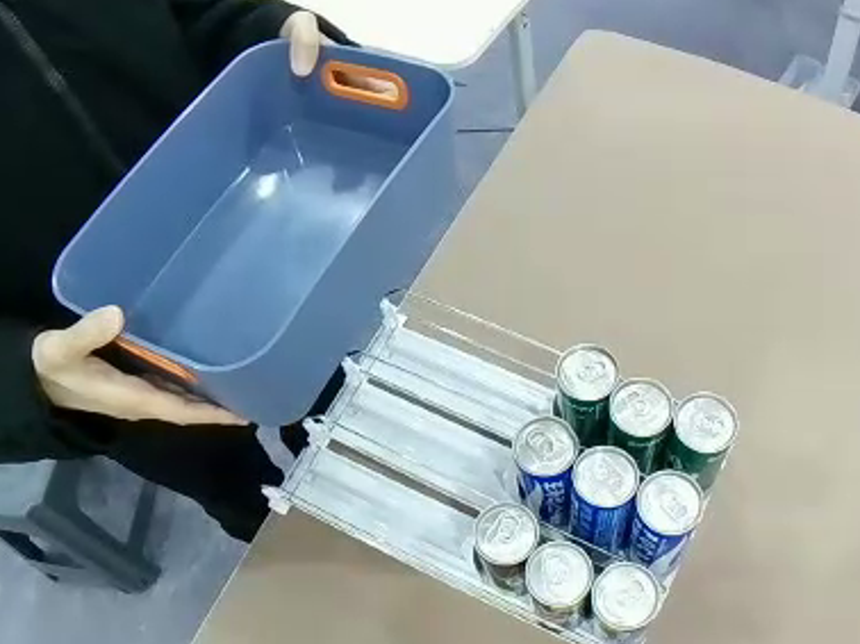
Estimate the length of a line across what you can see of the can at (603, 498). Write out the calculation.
True size ≈ 4.5 cm
Edges: (575, 498), (634, 500)
Size in pixels = √((634 − 575)² + (500 − 498)²) = 59 px
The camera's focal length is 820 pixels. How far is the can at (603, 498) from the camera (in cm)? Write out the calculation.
Depth = focal length × true size ÷ size in pixels = 820 × 4.5 ÷ 59 = 62.5 cm
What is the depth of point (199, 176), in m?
0.602
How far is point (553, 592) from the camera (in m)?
0.608
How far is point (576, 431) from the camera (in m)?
0.702
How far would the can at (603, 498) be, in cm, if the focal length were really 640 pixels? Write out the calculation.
Depth = focal length × true size ÷ size in pixels = 640 × 4.5 ÷ 59 = 48.8 cm
